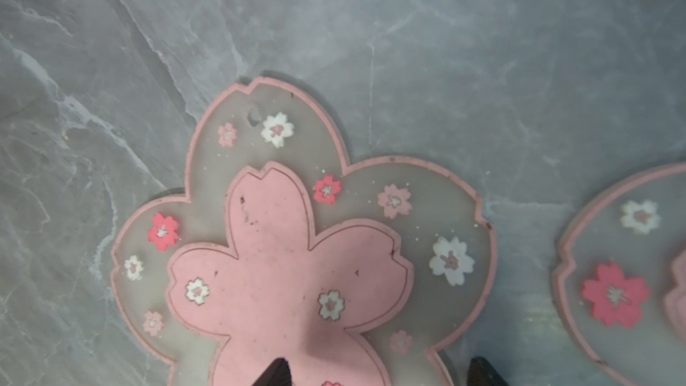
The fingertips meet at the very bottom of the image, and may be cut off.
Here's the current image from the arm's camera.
the pink blossom coaster at x=316, y=259 horizontal side vs hand: left
axial distance tip to the pink blossom coaster at x=316, y=259 (centimeters): 2.5
